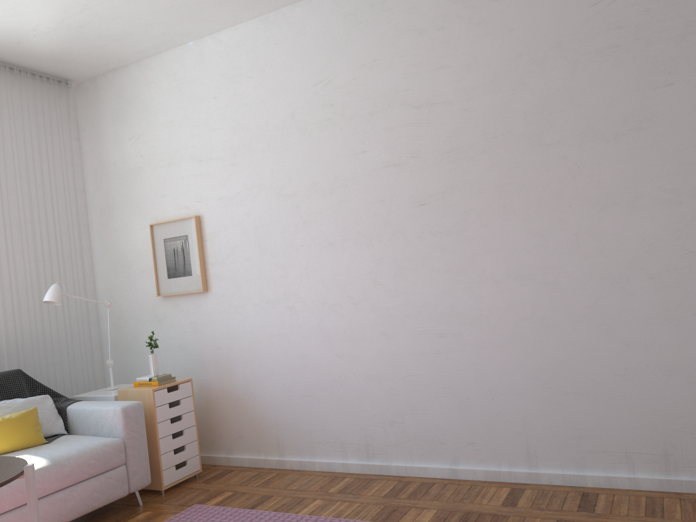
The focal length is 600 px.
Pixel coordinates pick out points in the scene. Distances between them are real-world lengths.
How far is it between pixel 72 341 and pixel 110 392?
62cm

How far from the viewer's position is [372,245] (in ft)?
11.7

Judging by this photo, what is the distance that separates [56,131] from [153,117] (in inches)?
29.3

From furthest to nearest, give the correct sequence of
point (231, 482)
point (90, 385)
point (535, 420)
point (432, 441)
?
point (90, 385)
point (231, 482)
point (432, 441)
point (535, 420)

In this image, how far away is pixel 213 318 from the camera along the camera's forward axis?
13.6 ft

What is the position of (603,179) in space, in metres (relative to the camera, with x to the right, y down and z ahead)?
(1.26, -0.45, 2.96)

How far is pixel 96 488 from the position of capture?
3.17 metres

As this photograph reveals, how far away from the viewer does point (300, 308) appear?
3.80 m

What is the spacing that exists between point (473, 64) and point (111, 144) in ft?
9.11

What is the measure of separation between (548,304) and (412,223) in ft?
2.82

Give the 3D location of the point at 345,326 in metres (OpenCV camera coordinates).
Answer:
(-0.01, 0.33, 3.66)

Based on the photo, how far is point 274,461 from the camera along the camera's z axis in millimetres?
3922

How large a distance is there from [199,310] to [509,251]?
2.17 m

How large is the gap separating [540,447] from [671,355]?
0.80 m

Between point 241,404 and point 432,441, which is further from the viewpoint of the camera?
point 241,404

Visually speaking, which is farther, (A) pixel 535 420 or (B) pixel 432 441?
(B) pixel 432 441

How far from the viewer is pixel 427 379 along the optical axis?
3426mm

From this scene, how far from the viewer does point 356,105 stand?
3.57 metres

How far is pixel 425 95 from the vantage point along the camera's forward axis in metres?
3.36

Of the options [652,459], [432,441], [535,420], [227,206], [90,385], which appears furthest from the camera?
[90,385]

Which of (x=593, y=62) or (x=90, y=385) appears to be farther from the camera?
(x=90, y=385)

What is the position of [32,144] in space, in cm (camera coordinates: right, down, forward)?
(-222, -90, 425)

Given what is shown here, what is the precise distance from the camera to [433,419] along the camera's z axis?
3418mm
